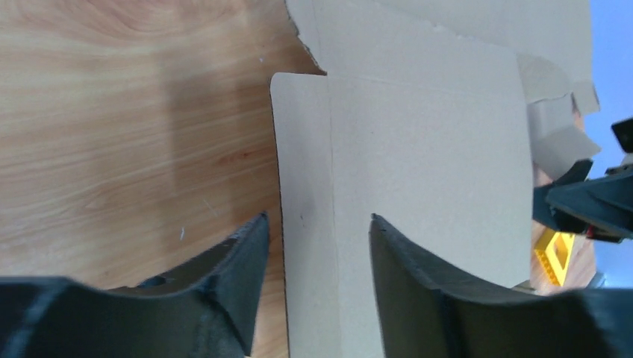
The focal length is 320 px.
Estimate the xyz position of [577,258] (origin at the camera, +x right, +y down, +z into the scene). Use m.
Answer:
(0.465, 0.140, 0.581)

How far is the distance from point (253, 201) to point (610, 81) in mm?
687

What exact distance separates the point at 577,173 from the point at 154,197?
46.6 cm

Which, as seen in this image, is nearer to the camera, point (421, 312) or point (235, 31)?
point (421, 312)

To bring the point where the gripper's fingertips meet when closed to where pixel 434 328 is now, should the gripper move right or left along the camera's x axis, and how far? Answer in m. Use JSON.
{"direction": "right", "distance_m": 0.024}

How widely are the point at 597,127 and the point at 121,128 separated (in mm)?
759

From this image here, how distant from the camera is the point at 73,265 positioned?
166 mm

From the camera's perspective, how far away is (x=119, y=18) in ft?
0.564

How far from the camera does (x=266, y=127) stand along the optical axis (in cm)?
22.4

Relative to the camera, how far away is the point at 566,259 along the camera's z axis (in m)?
0.511

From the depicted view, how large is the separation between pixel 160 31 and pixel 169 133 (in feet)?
0.192

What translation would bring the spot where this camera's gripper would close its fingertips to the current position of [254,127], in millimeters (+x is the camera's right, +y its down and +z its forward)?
(-45, -54, 70)

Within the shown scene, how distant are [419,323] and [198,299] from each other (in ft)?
0.158

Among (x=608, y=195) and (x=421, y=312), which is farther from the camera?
(x=608, y=195)

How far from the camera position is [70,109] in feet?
0.532

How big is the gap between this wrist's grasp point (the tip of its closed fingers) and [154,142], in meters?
0.109

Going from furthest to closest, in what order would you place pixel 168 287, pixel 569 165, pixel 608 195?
1. pixel 569 165
2. pixel 608 195
3. pixel 168 287

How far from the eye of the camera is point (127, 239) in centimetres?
17.9

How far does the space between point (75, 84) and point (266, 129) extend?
107 millimetres

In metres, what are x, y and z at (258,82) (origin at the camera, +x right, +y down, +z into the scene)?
(-0.043, -0.068, 0.219)

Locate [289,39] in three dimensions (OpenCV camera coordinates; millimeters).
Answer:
(-24, -102, 231)

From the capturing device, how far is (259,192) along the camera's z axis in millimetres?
223

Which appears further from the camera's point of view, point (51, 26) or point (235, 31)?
point (235, 31)

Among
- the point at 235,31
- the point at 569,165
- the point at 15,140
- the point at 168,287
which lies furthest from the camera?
the point at 569,165

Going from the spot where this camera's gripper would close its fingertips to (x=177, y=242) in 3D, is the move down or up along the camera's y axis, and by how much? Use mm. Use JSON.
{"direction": "down", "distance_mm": 19}

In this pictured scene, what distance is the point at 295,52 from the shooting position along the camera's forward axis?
234mm

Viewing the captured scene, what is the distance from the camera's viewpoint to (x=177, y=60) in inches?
7.47
